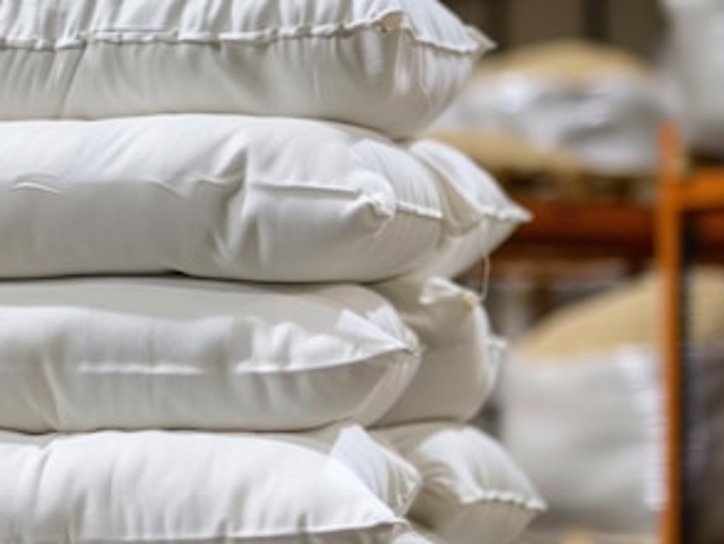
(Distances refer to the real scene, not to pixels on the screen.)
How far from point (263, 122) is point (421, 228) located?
0.38 metres

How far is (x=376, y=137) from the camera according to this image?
3497 mm

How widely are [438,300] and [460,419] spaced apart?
363 mm

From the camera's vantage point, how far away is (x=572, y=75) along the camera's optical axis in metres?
9.67

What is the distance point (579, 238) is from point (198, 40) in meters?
4.63

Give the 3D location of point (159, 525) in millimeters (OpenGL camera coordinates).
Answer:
(-299, -374, -3042)

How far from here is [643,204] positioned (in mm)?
7822

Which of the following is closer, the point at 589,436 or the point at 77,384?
the point at 77,384

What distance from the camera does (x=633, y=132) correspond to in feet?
31.2

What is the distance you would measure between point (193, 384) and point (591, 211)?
450 centimetres

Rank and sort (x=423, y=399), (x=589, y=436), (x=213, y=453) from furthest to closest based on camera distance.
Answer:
1. (x=589, y=436)
2. (x=423, y=399)
3. (x=213, y=453)

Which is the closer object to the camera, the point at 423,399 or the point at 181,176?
the point at 181,176

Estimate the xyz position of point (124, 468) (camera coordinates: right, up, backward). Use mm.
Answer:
(-357, -296, -3097)

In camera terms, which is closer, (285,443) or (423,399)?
(285,443)

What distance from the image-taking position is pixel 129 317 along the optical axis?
316 cm

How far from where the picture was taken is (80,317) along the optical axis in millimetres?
3182

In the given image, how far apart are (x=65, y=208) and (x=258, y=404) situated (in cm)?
43

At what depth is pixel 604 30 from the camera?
1976 cm

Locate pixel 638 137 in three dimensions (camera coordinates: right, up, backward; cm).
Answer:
(124, 61, -948)

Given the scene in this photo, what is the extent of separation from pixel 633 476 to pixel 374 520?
3.53m

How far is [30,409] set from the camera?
3.21m

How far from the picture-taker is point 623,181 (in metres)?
7.81

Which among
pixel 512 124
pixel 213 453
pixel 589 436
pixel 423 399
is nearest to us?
pixel 213 453
